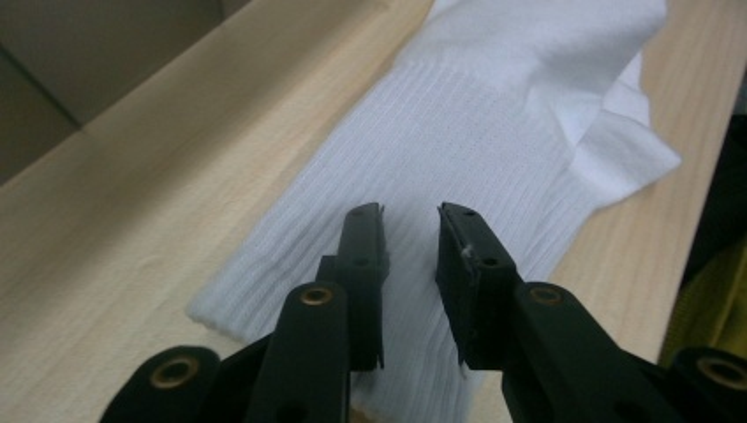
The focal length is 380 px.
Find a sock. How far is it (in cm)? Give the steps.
Pixel: (492, 124)
Edge pixels: (360, 103), (556, 262)
Size in pixels = sqrt((556 - 360)^2 + (262 - 103)^2) = 252 px
Actual size ≈ 7.5 cm
Distance = focal length * actual size / size in pixels = 380 * 7.5 / 252 = 11.3 cm
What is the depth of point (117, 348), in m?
0.10
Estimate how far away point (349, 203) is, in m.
0.10
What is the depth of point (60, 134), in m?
0.11
